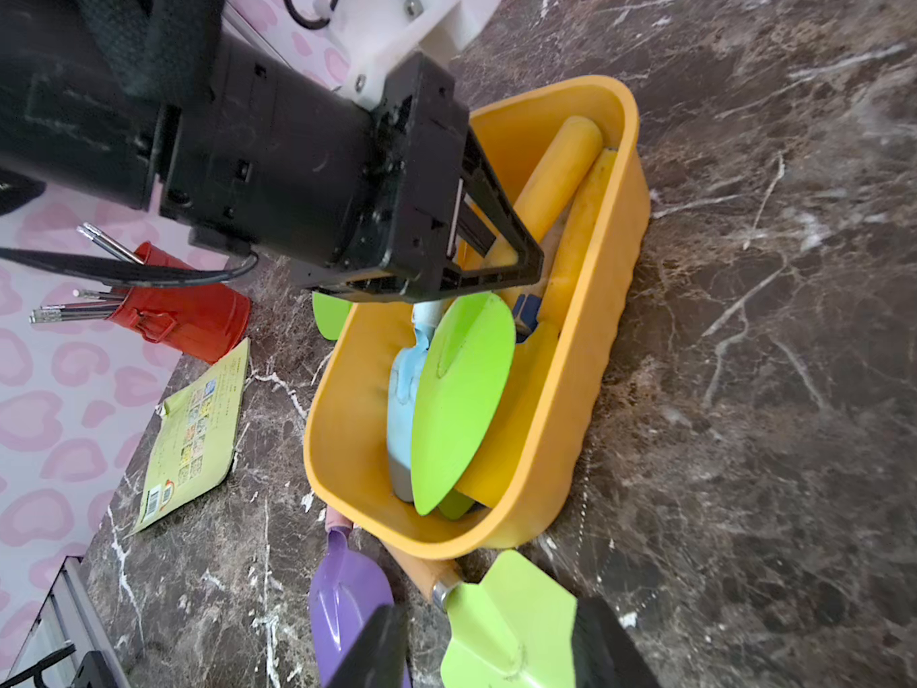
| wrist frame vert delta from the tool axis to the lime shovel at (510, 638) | down: 4.3 inches |
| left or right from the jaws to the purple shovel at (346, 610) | left |
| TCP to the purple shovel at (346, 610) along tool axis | 4.5 inches |
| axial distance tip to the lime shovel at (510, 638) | 2.9 inches |
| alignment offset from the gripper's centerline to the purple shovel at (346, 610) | left: 3.1 inches, then down: 5.7 inches |
